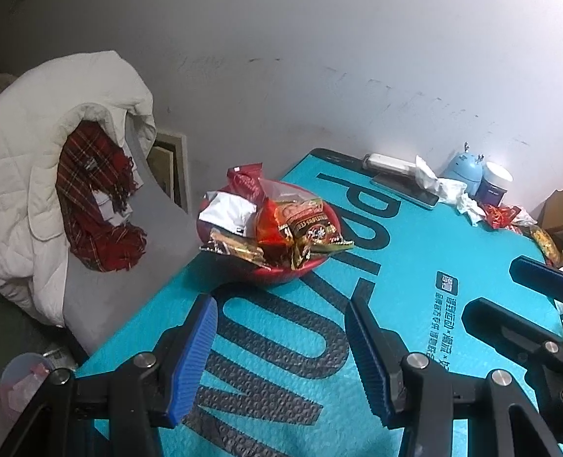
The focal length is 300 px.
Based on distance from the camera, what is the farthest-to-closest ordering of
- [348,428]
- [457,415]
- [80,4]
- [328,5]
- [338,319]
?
[80,4] > [328,5] > [338,319] > [348,428] > [457,415]

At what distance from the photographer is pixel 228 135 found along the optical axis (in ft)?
2.760

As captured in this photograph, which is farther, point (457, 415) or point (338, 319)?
point (338, 319)

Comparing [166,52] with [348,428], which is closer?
[348,428]

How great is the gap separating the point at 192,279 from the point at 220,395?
0.491ft

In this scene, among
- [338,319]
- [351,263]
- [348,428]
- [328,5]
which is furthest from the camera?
[328,5]

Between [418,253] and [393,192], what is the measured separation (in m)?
0.174

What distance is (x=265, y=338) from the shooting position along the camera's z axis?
12.04 inches

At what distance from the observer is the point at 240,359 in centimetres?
28.2

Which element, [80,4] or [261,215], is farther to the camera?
[80,4]

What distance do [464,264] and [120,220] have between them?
83.0cm

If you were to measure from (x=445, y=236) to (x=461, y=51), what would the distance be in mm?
394

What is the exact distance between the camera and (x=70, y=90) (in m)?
0.537

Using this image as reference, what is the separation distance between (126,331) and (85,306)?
1.430 ft

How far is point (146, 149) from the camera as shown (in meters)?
0.840

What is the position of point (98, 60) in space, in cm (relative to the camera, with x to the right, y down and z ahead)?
(-49.1, -45.2, 60.3)

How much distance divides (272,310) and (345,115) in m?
0.515

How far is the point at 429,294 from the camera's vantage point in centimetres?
37.4

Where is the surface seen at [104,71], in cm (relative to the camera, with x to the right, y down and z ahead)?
(-46.7, -41.4, 61.2)

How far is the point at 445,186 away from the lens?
553 millimetres

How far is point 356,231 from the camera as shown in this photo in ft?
1.532

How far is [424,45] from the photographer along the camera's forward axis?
0.497 m

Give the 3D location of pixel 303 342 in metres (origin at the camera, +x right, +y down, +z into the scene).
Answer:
(0.024, 0.123, 0.307)
